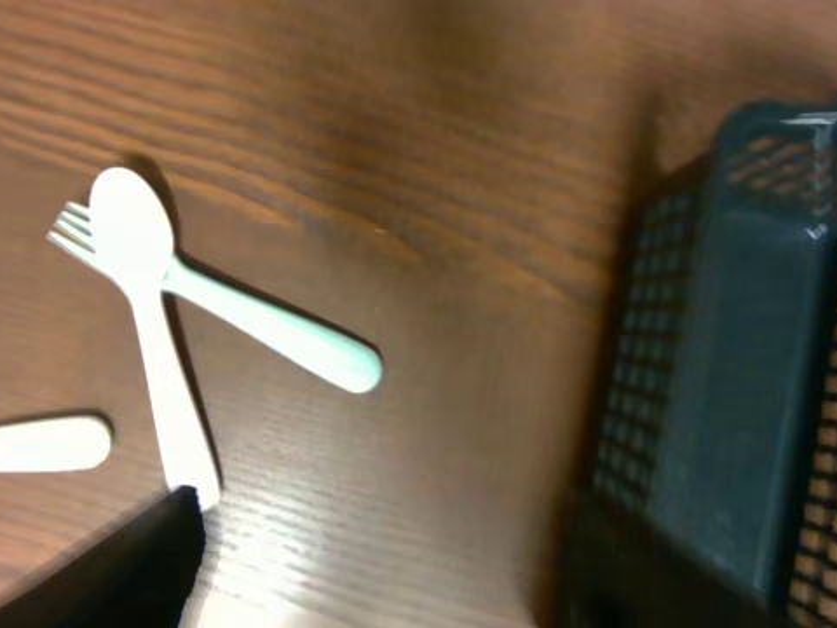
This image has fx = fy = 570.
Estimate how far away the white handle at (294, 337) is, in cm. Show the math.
Actual size ≈ 11.0 cm
Opposite edges: (168, 274), (379, 379)
Size in the image = √((379 - 168)² + (379 - 274)²) = 236 px
Depth = focal length × actual size / size in the image = 570 × 11.0 / 236 = 26.6 cm
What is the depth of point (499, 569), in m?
0.28
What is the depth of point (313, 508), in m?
0.27
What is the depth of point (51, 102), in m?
0.26
